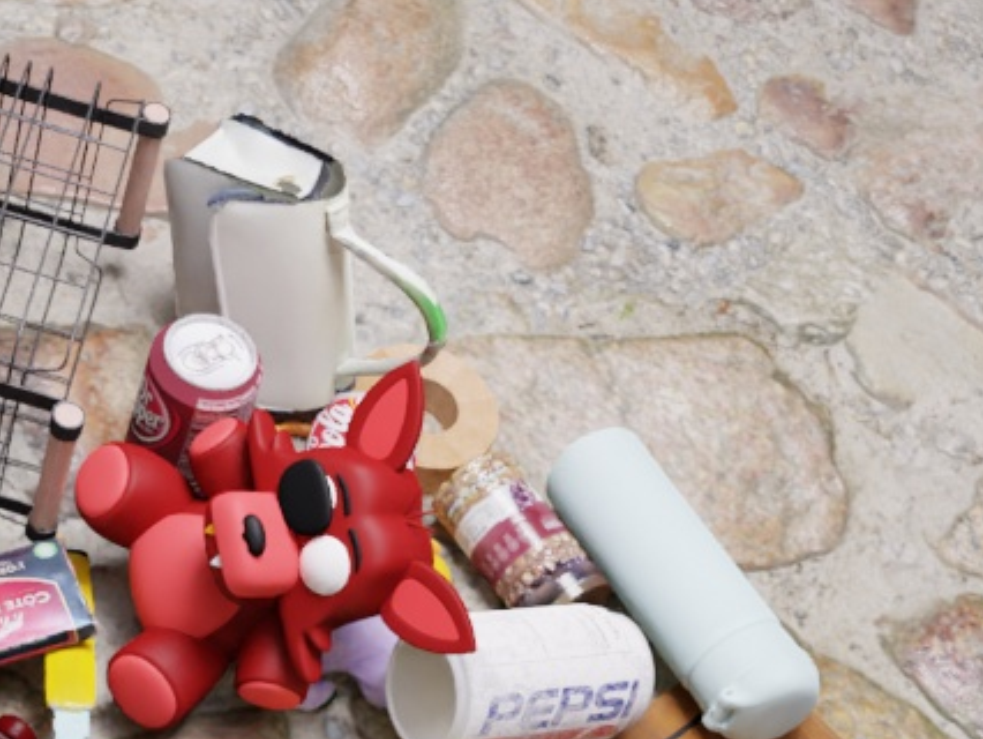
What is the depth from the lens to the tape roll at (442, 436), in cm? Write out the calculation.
Edges: (380, 349), (443, 481)
True size across the view ≈ 8.9 cm
Apparent size = √((443 − 380)² + (481 − 349)²) = 146 px
Focal length ≈ 2120 px
Depth = focal length × true size / apparent size = 2120 × 8.9 / 146 = 129.2 cm
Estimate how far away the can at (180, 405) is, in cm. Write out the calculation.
Edges: (239, 325), (147, 448)
True size across the view ≈ 8.6 cm
Apparent size = √((239 − 147)² + (448 − 325)²) = 154 px
Depth = focal length × true size / apparent size = 2120 × 8.6 / 154 = 118.4 cm
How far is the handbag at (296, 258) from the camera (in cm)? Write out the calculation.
Edges: (203, 140), (374, 375)
True size across the view ≈ 16.5 cm
Apparent size = √((374 − 203)² + (375 − 140)²) = 291 px
Depth = focal length × true size / apparent size = 2120 × 16.5 / 291 = 120.2 cm
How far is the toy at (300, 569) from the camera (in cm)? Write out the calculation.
Edges: (110, 695), (464, 602)
True size across the view ≈ 19.1 cm
Apparent size = √((464 − 110)² + (695 − 602)²) = 366 px
Depth = focal length × true size / apparent size = 2120 × 19.1 / 366 = 110.6 cm
